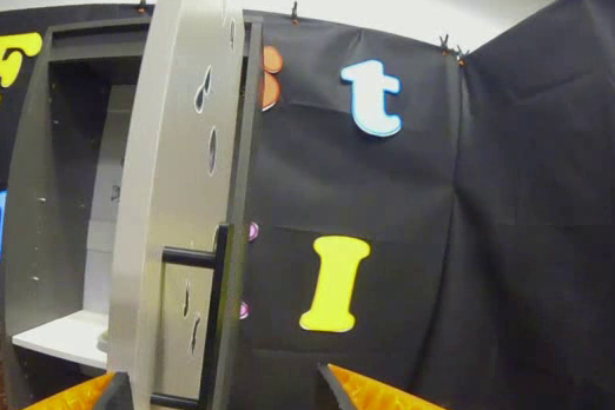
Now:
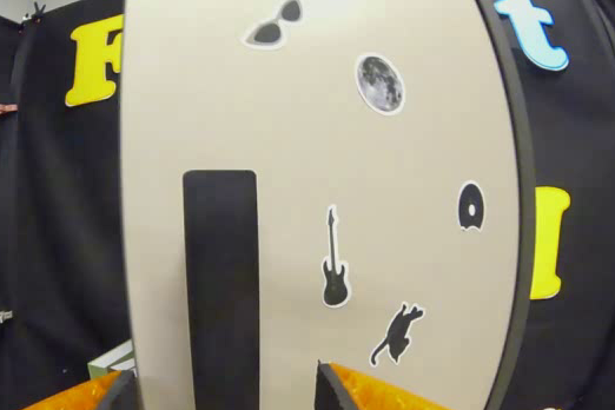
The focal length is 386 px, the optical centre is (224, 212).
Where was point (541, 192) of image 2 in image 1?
[335, 241]
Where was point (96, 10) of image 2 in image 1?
[4, 24]
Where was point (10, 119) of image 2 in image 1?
out of view
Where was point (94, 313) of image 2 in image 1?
out of view
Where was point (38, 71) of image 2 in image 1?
out of view
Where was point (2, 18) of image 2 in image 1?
out of view
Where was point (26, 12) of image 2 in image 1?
out of view
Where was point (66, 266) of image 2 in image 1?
out of view
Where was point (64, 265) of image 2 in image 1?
out of view
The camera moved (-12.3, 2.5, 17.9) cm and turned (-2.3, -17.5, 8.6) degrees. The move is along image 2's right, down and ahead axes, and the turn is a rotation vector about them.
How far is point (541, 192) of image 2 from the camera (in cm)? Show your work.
Match in image 1: (335, 241)
Lens distortion: too large to triangulate
Depth by eye ≈ 61.1 cm
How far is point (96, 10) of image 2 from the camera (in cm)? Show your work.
Match in image 1: (4, 24)
Lens distortion: too large to triangulate
Depth by eye ≈ 90.9 cm
